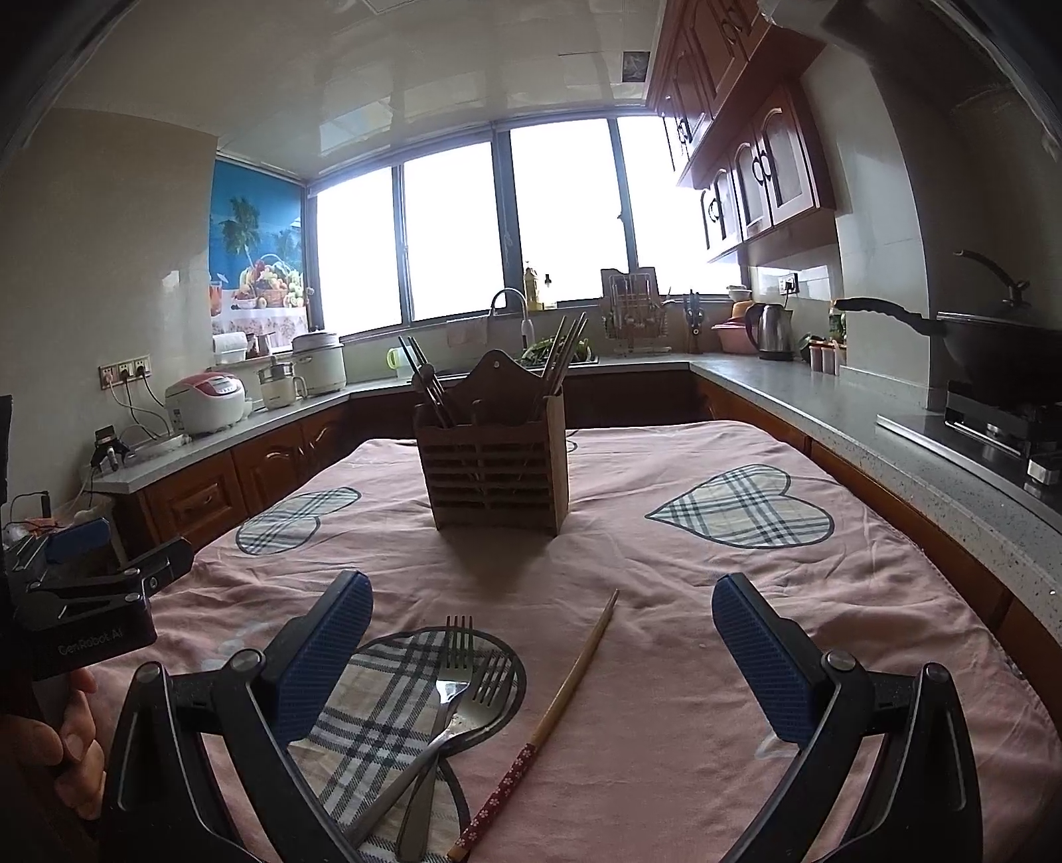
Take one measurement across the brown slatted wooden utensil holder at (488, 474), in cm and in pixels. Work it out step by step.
Real size: about 19.0 cm
Opposite edges: (486, 354), (494, 526)
Apparent size = sqrt((494 - 486)^2 + (526 - 354)^2) = 172 px
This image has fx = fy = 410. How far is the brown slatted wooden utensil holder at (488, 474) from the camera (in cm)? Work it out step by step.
Depth = focal length * real size / apparent size = 410 * 19.0 / 172 = 45.3 cm
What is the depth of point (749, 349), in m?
1.600
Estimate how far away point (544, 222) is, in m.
2.053
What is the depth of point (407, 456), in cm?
73.9
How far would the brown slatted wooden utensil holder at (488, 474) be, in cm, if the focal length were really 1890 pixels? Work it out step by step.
Depth = focal length * real size / apparent size = 1890 * 19.0 / 172 = 208.8 cm
